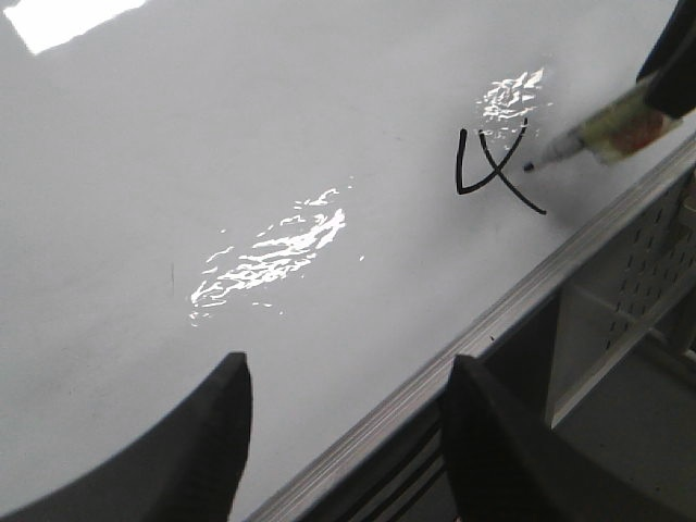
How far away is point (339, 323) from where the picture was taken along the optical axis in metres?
0.30

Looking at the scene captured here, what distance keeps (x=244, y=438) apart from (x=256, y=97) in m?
0.22

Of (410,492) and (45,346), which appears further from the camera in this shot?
(410,492)

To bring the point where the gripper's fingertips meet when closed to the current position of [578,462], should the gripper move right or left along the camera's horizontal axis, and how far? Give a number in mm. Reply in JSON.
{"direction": "right", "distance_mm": 32}

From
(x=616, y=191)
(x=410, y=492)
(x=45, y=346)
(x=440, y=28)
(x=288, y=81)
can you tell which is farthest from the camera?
(x=410, y=492)

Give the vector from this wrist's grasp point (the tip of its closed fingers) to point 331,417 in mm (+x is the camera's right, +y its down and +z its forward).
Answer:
(-9, 65, 181)

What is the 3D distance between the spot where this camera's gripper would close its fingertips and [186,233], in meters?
0.18

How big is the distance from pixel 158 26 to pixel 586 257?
29.7cm

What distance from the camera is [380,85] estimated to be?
320mm

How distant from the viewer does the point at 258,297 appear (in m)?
0.29

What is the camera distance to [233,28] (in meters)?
0.29

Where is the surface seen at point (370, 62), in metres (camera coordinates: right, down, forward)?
(0.013, -0.104, 0.318)

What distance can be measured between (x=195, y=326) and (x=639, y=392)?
1.16 meters

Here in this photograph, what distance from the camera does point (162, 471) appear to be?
0.230ft

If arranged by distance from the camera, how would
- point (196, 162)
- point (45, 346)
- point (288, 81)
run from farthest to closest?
point (288, 81) > point (196, 162) > point (45, 346)

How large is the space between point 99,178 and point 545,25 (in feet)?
0.98

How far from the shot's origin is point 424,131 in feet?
1.08

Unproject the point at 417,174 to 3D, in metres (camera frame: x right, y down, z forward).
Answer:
(0.042, -0.040, 0.327)

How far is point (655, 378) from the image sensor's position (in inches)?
46.04

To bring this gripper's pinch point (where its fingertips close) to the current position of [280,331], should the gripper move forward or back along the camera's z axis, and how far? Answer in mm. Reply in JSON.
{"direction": "forward", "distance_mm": 173}

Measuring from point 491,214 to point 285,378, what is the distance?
16.5 centimetres

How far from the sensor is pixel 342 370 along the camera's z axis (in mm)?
301

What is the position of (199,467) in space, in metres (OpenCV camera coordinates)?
(-0.021, 0.032, 0.077)

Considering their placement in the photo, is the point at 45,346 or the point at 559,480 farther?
the point at 45,346

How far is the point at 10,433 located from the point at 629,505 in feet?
0.86

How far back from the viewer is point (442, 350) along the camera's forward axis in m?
0.33

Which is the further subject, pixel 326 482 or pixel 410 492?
pixel 410 492
